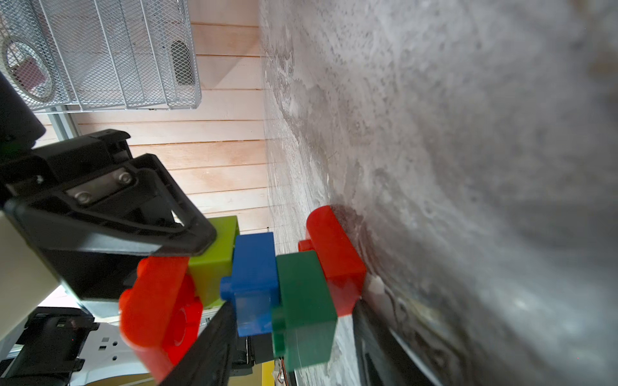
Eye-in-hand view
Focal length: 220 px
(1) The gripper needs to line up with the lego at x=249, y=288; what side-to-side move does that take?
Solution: left by 19 mm
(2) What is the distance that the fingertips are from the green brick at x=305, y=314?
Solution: 19 mm
